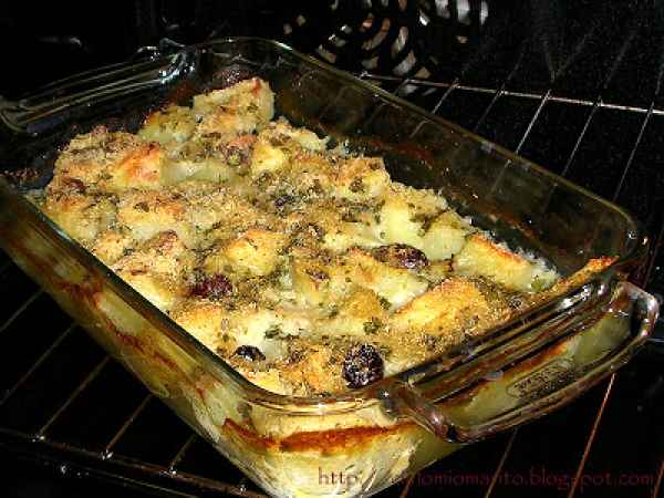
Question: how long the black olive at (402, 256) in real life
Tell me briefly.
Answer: Estimated 2.6 centimetres.

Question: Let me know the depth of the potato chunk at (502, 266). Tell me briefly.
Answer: 68.0 centimetres or so.

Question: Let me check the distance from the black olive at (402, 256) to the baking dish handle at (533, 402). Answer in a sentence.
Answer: They're about 12.9 centimetres apart.

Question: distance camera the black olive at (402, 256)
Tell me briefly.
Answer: About 68.0 centimetres.

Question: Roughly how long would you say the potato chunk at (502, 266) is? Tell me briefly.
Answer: Roughly 4.5 centimetres at its longest.

